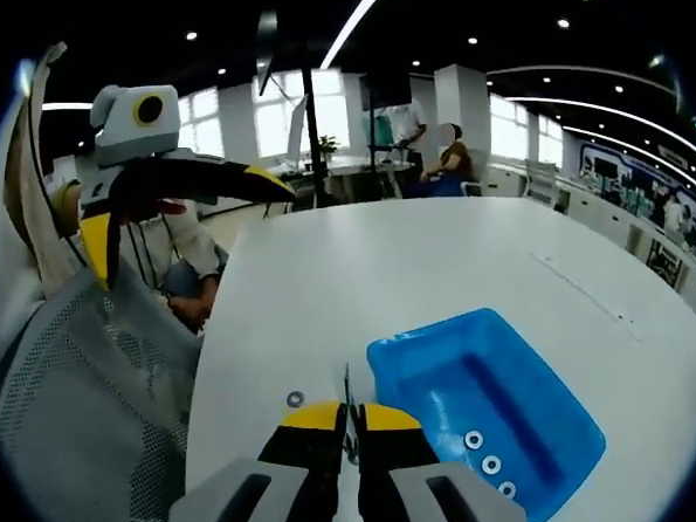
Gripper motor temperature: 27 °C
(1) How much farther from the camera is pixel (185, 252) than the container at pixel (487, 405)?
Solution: Roughly 24.1 inches
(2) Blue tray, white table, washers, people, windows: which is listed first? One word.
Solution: Tray
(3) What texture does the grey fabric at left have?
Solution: It has a mesh pattern of small holes.
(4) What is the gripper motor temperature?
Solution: 27 °C
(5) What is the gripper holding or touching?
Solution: A thin, dark, upright object appears between the jaws of the gripper at the bottom.
